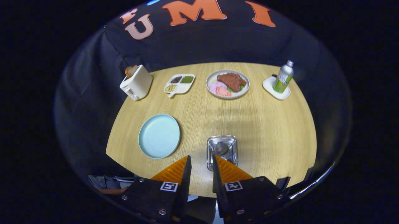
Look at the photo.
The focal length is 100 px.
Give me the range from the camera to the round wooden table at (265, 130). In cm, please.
30.4 cm.
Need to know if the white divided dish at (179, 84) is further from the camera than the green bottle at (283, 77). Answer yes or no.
yes
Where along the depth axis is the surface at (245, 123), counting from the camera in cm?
Depth: 33.8 cm.
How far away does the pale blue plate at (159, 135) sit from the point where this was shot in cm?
It's roughly 38.6 cm from the lens.
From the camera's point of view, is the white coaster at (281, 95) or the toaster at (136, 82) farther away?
The toaster is the more distant one.
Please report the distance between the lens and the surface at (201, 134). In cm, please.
35.7 cm, roughly.
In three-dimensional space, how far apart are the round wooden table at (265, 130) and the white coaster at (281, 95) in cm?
It comes to 21.1 cm.
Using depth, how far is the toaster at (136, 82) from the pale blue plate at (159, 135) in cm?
Roughly 36.4 cm in a straight line.
